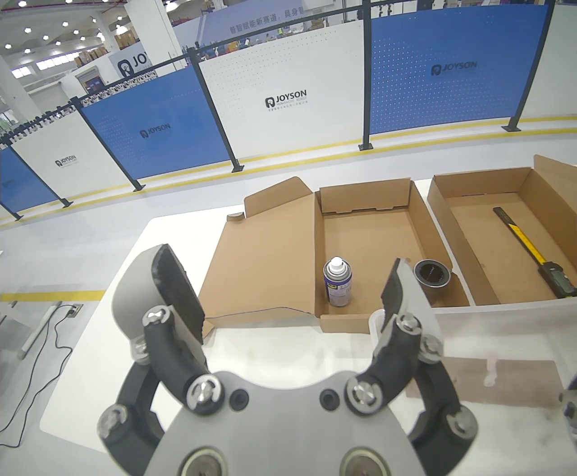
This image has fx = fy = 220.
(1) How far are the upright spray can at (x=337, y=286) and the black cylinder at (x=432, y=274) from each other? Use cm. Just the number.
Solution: 15
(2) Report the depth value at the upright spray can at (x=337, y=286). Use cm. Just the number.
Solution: 33
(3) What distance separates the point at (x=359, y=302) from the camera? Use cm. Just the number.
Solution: 39
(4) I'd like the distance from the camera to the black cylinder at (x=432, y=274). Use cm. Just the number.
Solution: 33
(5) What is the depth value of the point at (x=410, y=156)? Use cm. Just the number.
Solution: 197
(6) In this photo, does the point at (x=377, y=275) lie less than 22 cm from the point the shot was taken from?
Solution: No.
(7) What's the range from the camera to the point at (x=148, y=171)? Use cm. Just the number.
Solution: 274
